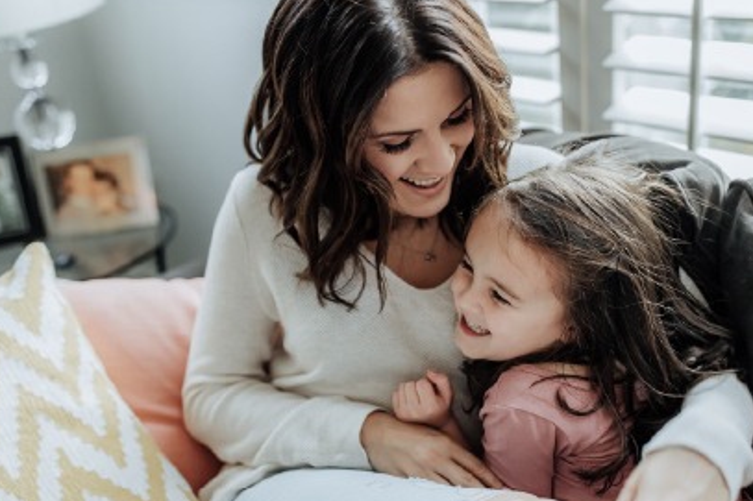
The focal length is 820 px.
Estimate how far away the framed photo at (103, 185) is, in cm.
199.7
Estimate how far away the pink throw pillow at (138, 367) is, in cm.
129.9
